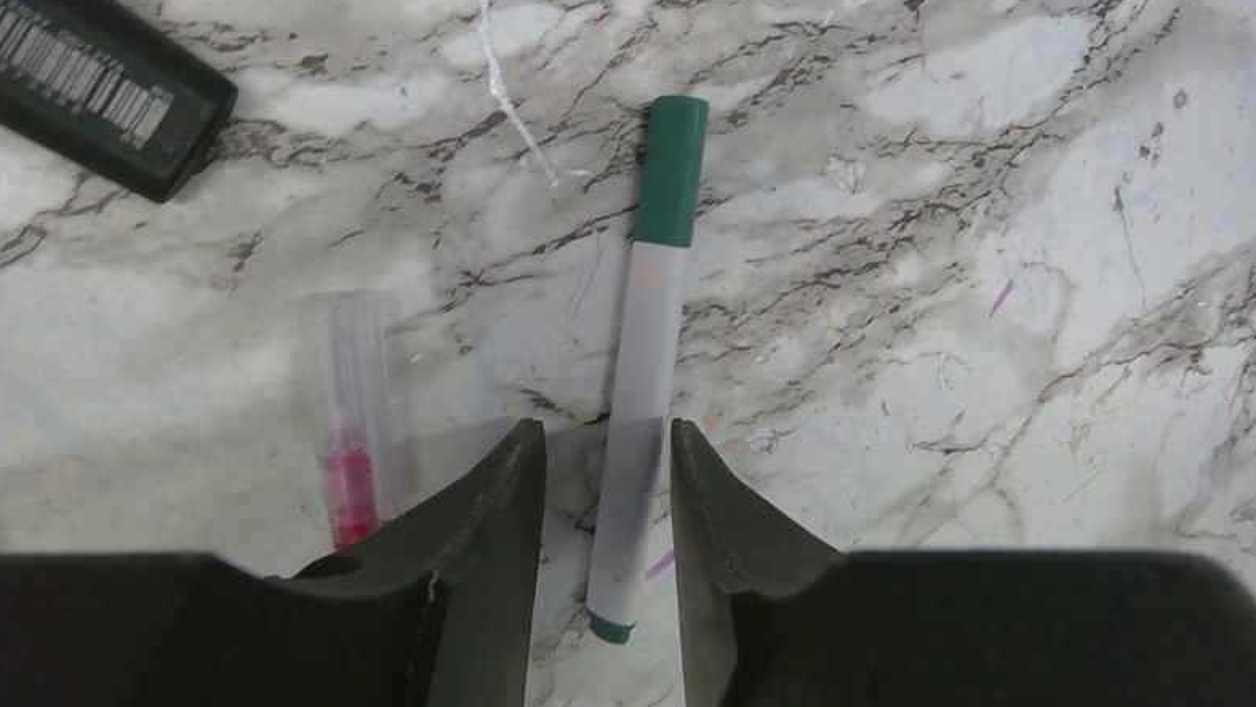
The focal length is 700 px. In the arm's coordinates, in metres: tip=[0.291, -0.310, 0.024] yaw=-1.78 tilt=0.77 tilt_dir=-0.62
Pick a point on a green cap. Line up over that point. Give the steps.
Green cap: at (676, 139)
Where the gripper would land: (594, 422)
Error right in the picture ≈ 0.016 m
Error up in the picture ≈ 0.062 m
Picture right, in the arm's axes = (cos(yaw), sin(yaw)) = (cos(-1.78), sin(-1.78)) = (-0.208, -0.978)
Picture up, in the arm's axes = (-sin(yaw), cos(yaw)) = (0.978, -0.208)
Move = error right × picture right + error up × picture up = 0.016 × (-0.208, -0.978) + 0.062 × (0.978, -0.208) = (0.057, -0.029) m
New position = tip + move = (0.291, -0.310) + (0.057, -0.029) = (0.348, -0.339) m
Distance to move = √(0.057² + (-0.029)²) = 0.064 m
Lined up to begin with (within 0.02 m)? 0.064 ≥ 0.02, so no
